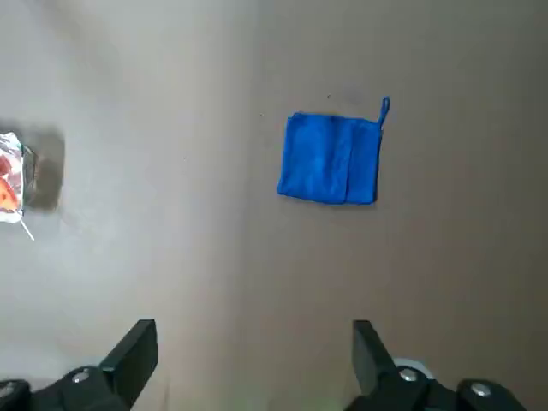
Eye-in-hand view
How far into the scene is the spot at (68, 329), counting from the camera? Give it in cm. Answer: 64.5 centimetres
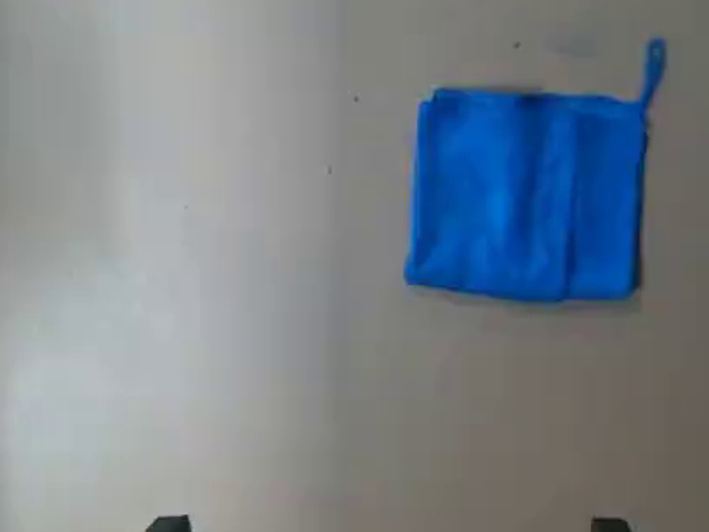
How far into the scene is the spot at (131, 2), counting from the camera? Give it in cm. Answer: 51.9 centimetres
